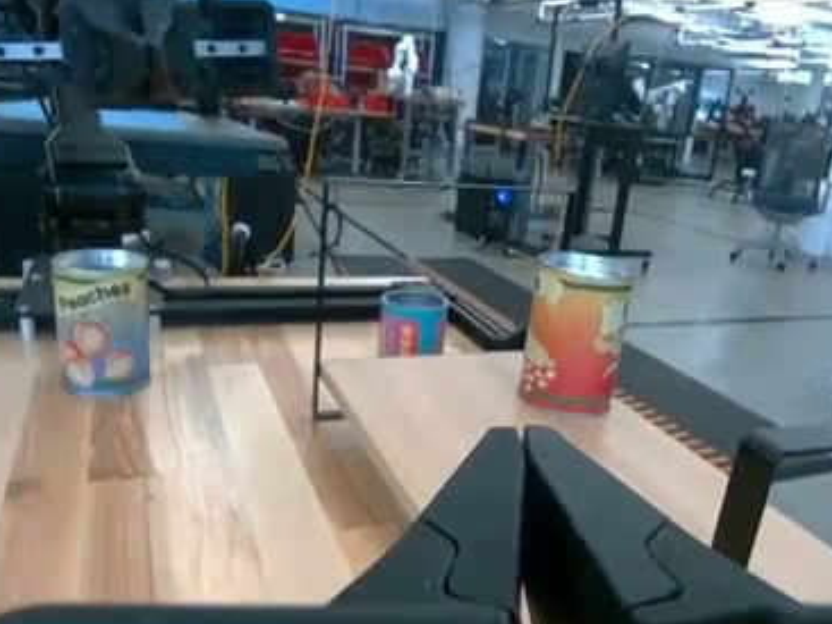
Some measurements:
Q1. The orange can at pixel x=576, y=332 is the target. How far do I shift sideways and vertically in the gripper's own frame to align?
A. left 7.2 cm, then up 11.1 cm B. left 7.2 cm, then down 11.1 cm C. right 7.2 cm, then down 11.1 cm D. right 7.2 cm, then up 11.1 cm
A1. C. right 7.2 cm, then down 11.1 cm

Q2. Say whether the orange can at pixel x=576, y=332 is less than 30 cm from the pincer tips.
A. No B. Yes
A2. A. No

